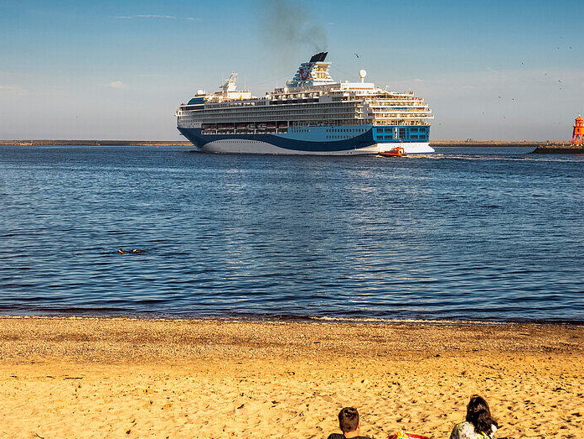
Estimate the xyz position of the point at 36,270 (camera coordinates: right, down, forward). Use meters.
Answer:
(-8.57, 1.73, 24.97)

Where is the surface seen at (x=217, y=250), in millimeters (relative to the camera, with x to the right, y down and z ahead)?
(-3007, 1268, 29548)

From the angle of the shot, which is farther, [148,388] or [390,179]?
[390,179]

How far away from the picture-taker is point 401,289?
20.9 meters

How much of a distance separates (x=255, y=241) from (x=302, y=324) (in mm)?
15637

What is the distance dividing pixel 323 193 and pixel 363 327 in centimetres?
4372

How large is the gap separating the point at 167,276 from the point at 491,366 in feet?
44.4

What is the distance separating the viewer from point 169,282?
892 inches

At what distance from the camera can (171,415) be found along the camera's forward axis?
9891mm

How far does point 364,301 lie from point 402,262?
260 inches

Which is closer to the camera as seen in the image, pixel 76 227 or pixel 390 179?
pixel 76 227

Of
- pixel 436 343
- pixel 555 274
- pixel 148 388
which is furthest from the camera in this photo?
pixel 555 274

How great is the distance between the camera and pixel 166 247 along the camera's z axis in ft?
100

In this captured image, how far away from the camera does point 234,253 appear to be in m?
28.9

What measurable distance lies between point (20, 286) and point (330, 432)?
1560cm

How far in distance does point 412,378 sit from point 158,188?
188ft

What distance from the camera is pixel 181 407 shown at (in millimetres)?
10205

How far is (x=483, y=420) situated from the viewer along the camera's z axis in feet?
24.3

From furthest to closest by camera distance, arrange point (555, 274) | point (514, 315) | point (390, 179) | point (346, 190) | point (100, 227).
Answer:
point (390, 179)
point (346, 190)
point (100, 227)
point (555, 274)
point (514, 315)

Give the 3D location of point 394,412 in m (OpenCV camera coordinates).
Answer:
(1.39, 2.63, 9.66)

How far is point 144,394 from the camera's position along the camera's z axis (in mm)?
10837

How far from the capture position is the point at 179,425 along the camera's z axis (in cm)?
944

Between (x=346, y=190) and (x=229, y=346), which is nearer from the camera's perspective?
(x=229, y=346)
